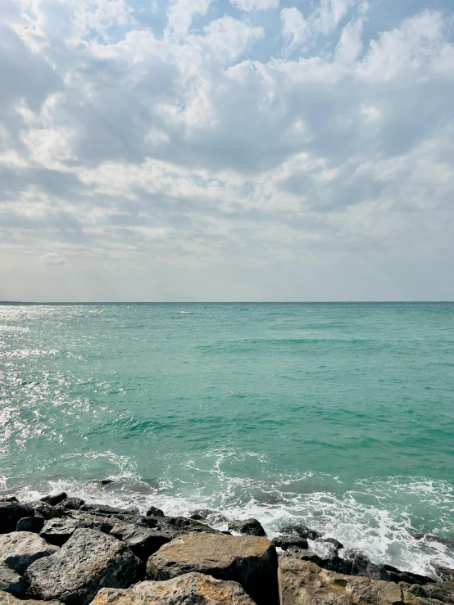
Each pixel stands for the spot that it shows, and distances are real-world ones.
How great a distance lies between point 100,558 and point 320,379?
1969 centimetres

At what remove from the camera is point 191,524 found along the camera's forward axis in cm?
846

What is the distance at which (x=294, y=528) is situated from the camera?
8.62m

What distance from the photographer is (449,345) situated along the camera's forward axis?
37562mm

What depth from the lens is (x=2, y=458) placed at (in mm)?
12742

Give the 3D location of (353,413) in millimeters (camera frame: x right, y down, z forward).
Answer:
(5939, 5190, 17047)

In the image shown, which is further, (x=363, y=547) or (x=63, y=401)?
(x=63, y=401)

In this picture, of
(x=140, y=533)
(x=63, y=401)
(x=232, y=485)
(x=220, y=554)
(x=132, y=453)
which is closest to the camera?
(x=220, y=554)

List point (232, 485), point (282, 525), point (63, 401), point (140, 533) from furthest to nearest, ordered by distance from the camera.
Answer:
point (63, 401) → point (232, 485) → point (282, 525) → point (140, 533)

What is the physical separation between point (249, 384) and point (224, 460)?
1029cm

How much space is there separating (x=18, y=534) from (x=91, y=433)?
8807 millimetres

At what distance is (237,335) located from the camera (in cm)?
4909

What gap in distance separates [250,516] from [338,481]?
336 centimetres

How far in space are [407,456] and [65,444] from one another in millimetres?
12539

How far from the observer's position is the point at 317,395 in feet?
65.3

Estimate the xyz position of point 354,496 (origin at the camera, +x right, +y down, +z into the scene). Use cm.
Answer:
(358, 546, 1022)

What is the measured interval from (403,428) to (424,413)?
103 inches

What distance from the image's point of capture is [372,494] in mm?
10344

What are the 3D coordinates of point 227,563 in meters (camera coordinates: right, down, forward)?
(0.01, 3.86, 5.36)

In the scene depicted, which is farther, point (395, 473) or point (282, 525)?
point (395, 473)

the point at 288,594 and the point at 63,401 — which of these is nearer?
the point at 288,594

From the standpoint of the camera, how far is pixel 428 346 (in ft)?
121

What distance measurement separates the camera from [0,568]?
5.57m
